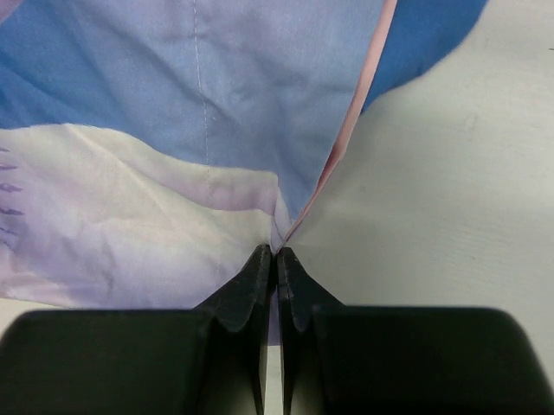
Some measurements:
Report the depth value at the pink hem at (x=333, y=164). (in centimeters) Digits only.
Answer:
13.5
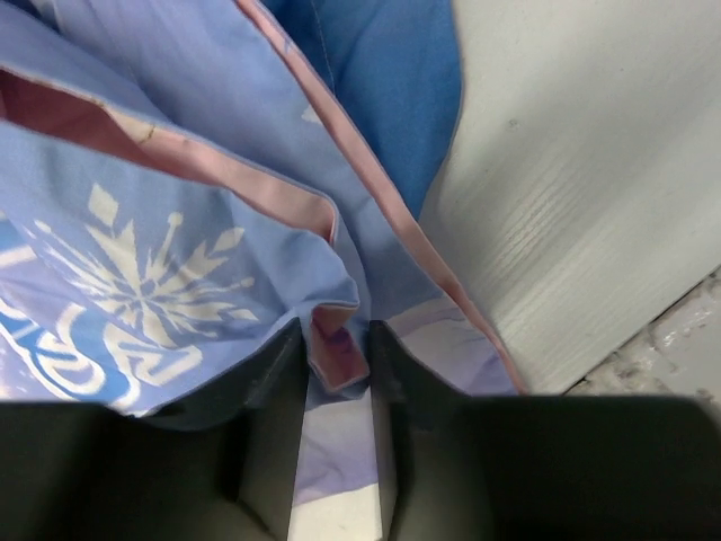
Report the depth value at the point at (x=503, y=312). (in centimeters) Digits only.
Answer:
18.2
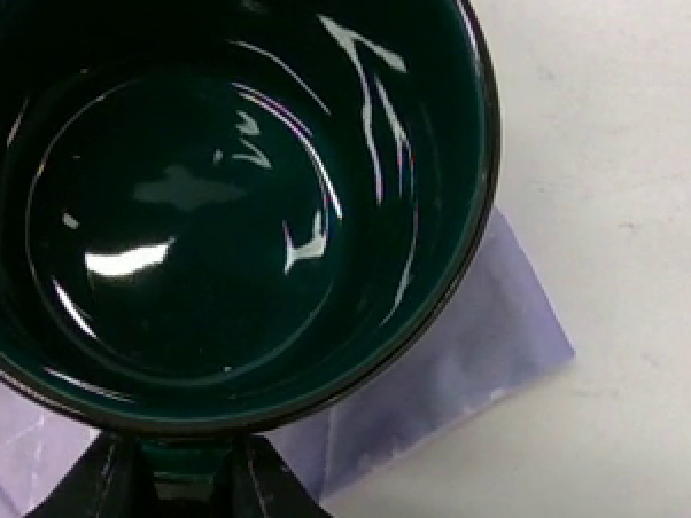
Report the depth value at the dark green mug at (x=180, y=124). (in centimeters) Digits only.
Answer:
18.5
